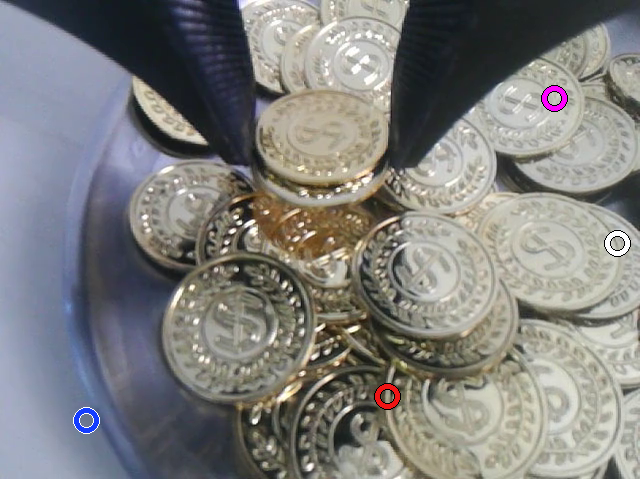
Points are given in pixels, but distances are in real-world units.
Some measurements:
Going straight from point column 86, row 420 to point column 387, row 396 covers 2.6 inches.
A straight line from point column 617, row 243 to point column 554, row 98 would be 1.8 inches long.
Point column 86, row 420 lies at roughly 4.2 inches from the camera.
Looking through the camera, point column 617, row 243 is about 4.9 inches away.
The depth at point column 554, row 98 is 5.6 inches.
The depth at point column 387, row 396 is 4.2 inches.
